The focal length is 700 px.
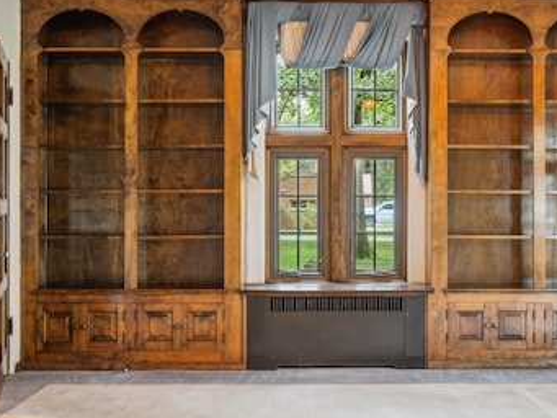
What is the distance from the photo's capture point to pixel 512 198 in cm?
565

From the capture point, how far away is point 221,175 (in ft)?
19.1

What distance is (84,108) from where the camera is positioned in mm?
5888

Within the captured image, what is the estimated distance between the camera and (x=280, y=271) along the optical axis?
5925 millimetres

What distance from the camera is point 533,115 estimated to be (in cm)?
532

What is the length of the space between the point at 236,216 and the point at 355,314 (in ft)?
3.91

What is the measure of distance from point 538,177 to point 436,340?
1.49m

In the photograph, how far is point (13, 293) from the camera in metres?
5.52

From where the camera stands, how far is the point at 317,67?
564 centimetres

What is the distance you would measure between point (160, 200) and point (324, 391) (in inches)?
82.6

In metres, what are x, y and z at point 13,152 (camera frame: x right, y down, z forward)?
(-1.97, -0.43, 5.52)

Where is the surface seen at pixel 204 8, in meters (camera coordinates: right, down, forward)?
(-0.56, -1.54, 5.47)

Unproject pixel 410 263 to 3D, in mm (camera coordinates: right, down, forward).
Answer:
(1089, 451, 5733)

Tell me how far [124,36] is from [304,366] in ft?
9.49

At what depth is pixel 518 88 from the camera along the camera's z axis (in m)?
5.59

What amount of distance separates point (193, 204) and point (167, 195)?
0.74 feet

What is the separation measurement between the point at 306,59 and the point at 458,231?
1861 mm

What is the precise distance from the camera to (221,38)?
5.75m
